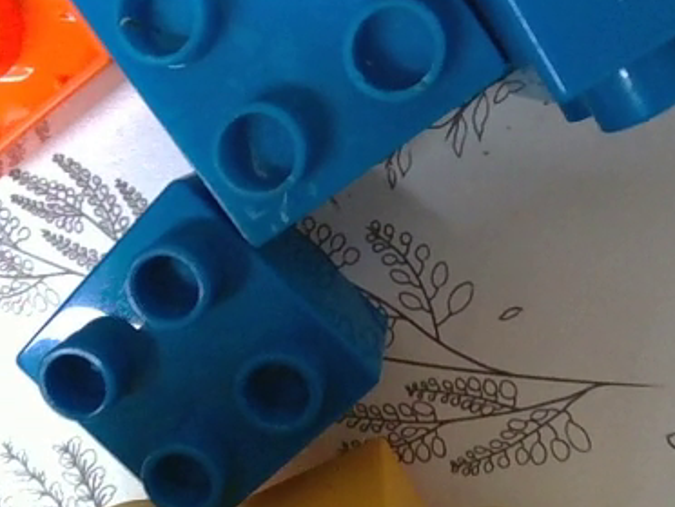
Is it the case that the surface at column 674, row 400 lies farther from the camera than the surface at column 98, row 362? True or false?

true

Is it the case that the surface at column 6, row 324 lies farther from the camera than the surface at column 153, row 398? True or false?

true

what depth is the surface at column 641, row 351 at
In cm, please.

about 9 cm

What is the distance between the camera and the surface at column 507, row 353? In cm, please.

about 9 cm

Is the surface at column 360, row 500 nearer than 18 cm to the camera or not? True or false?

true

